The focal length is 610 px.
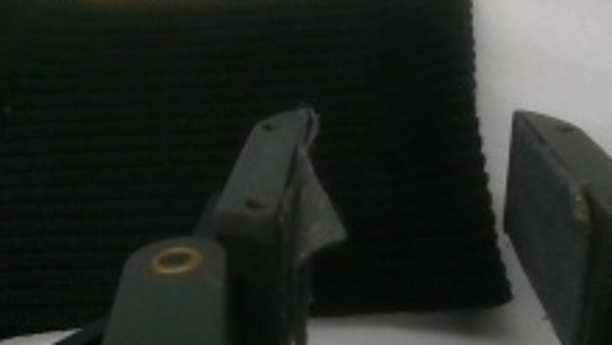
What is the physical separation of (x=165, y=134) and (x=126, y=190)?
15 mm

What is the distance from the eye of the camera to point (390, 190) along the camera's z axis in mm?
123

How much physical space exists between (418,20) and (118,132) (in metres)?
0.071

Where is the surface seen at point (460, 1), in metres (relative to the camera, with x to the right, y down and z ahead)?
(0.035, -0.039, 0.133)

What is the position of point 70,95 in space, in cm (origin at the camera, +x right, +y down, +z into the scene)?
(-5.3, -1.8, 14.0)

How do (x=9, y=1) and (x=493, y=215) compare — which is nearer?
(x=493, y=215)

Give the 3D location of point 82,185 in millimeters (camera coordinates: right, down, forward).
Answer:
(-47, 2, 133)

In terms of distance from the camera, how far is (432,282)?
11.6 cm

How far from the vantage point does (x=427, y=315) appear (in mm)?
116

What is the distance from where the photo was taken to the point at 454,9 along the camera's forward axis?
0.433 feet

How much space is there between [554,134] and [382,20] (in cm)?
5.9

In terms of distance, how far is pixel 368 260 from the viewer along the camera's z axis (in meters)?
0.119

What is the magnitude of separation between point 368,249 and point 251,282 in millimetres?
49

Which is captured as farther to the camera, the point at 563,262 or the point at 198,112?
the point at 198,112

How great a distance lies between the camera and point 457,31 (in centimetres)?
13.0

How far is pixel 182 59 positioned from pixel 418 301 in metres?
0.074

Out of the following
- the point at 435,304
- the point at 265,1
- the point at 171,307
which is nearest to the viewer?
the point at 171,307

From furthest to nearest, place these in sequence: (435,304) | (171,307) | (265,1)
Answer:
(265,1)
(435,304)
(171,307)

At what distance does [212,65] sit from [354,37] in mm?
33

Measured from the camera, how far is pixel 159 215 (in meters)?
0.113

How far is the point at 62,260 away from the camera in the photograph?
117mm

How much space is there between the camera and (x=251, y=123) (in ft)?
0.401
